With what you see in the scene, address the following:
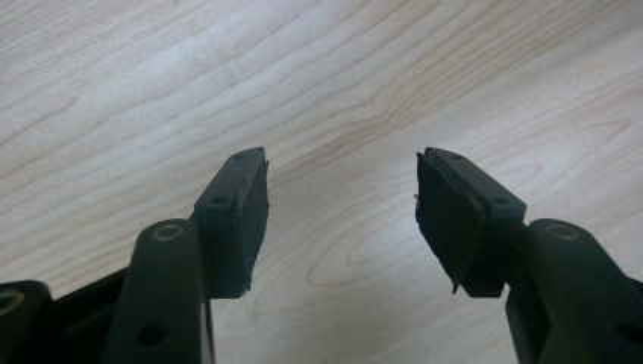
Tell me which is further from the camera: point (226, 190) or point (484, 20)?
point (484, 20)

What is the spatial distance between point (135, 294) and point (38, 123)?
15.1 centimetres

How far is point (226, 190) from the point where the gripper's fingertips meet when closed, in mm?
38

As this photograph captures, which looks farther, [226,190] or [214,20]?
[214,20]

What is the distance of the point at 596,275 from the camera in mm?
61

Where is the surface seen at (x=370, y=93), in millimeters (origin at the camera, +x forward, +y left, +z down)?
(159, -24, -43)

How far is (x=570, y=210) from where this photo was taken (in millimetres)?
161

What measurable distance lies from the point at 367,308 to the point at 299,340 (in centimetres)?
3.7

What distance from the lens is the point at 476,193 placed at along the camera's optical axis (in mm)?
81

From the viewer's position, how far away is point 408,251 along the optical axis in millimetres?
160

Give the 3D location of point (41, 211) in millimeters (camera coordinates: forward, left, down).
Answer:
(157, 135, 14)

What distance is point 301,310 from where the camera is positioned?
16.0 centimetres

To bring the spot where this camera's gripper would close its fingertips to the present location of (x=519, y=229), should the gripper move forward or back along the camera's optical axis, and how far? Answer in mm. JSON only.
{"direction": "back", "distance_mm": 32}

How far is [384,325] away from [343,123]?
0.100m

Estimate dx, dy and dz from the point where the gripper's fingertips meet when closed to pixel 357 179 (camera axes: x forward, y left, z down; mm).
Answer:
(52, -12, 3)

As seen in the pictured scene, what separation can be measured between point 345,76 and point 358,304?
111mm

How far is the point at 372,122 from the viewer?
6.27 inches

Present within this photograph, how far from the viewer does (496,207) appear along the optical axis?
0.245ft

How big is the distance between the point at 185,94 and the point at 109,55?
4.1 cm

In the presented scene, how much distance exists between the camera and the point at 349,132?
0.159m

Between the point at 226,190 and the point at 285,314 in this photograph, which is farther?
the point at 285,314

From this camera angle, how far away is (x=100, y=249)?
15.8cm

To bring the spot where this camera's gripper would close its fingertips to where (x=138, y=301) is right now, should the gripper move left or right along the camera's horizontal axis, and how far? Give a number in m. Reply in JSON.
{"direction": "left", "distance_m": 0.036}

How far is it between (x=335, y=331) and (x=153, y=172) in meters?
0.117

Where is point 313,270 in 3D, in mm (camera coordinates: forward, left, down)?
(160, 4, 43)
